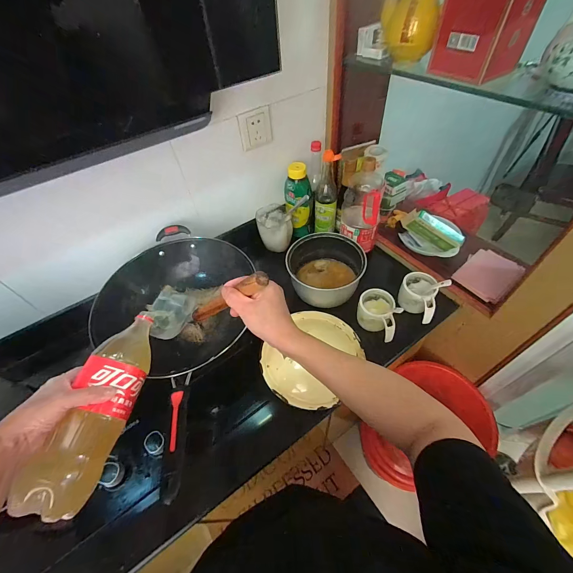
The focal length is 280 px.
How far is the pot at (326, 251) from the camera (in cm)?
76.6
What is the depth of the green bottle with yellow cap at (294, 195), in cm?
85.3
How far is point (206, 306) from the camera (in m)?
0.43
